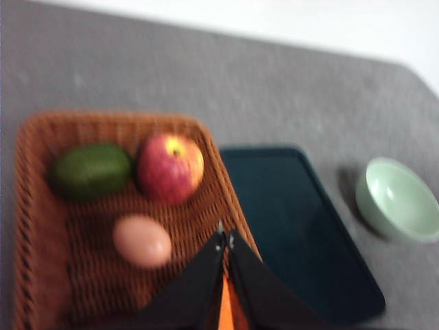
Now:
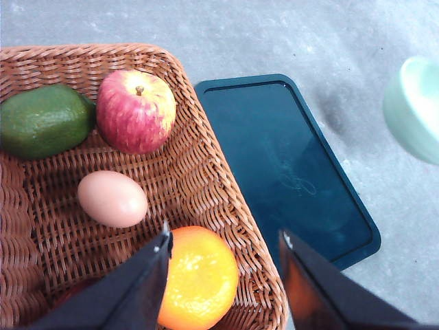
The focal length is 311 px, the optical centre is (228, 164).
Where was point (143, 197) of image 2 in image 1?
[168, 241]
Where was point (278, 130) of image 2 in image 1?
[289, 194]
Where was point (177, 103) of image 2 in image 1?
[205, 164]
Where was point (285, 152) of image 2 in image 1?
[295, 215]
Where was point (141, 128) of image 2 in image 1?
[174, 182]
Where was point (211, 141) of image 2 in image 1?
[231, 196]
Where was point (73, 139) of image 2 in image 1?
[113, 187]
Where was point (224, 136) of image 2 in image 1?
[240, 196]
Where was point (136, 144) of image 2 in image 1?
[168, 194]
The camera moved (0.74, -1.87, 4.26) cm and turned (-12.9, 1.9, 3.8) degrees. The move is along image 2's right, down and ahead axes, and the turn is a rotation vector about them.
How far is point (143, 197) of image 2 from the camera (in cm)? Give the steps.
Same point in image 1: (168, 241)
Lens distortion: small
Corrected for the turn = (168, 241) rotated by (12.9, -1.9, -3.8) degrees = (162, 174)
Shift in y = 174 - 197 = -23 px
Pixels from centre = 174 - 164 = 10 px
Depth = (focal length · move down - pixels from centre · move ahead) / shift = (311 · (-1.87) - 10 · 4.26) / (-23) = (-581.57 - 42.6) / (-23) = -624.17 / (-23) = 27.1 cm
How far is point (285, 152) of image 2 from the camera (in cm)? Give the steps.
Same point in image 1: (295, 215)
Lens distortion: small
Corrected for the turn = (295, 215) rotated by (12.9, -1.9, -3.8) degrees = (285, 140)
Shift in y = 140 - 152 = -12 px
Pixels from centre = 140 - 164 = -24 px
Depth = (focal length · move down - pixels from centre · move ahead) / shift = (311 · (-1.87) - (-24) · 4.26) / (-12) = (-581.57 - (-102.24)) / (-12) = -479.33 / (-12) = 39.9 cm
